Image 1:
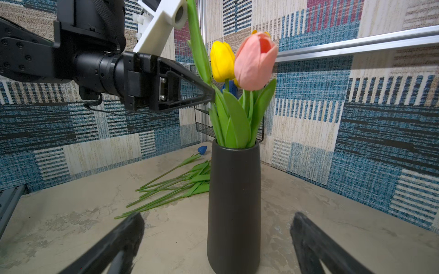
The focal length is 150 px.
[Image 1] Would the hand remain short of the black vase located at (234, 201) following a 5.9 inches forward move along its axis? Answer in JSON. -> {"answer": false}
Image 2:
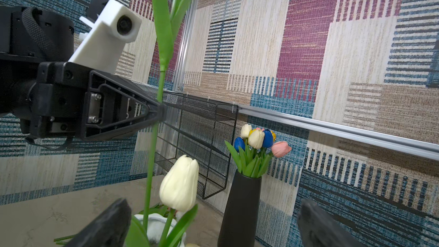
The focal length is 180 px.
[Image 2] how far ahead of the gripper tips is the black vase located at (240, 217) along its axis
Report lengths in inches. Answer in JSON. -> {"answer_in": 9.4}
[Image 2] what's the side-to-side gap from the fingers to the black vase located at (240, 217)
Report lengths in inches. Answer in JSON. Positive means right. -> {"right_in": 2.8}
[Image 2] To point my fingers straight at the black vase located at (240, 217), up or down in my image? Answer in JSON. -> {"answer": "down"}
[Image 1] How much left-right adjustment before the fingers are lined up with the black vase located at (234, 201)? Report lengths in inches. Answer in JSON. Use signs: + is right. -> {"right_in": 1.0}
